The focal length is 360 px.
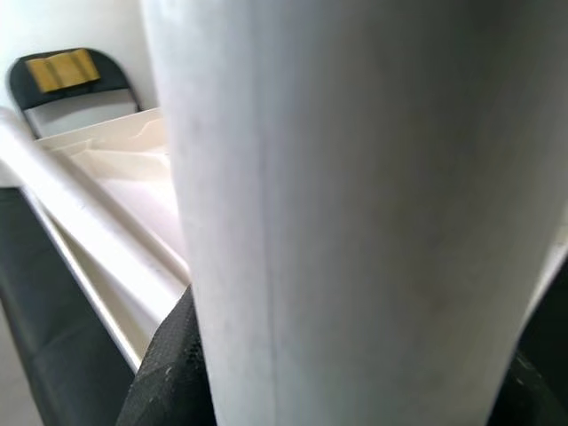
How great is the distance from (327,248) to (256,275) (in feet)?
0.039

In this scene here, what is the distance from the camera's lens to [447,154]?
44 mm

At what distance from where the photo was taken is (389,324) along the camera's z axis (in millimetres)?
52

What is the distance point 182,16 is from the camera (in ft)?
0.144

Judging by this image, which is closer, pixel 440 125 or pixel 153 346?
pixel 440 125

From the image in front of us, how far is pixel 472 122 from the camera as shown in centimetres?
4.3

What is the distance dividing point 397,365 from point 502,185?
30 mm

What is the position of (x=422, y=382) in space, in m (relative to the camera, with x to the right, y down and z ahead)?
(0.022, 0.028, 0.057)

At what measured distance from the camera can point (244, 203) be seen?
4.9 cm

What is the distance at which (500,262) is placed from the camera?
53mm

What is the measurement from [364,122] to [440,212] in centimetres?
1.6

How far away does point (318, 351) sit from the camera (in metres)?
0.054

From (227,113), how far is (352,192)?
1.9 cm

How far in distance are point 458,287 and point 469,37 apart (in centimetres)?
3.3

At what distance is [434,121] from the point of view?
0.138 feet

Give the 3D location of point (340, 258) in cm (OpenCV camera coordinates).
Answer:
(0.8, 0.7, 4.8)

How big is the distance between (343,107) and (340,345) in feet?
0.112

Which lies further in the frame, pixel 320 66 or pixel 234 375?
pixel 234 375

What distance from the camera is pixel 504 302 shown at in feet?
0.188

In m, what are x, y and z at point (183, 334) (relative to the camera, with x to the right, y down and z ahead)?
(-0.019, 0.023, 0.067)
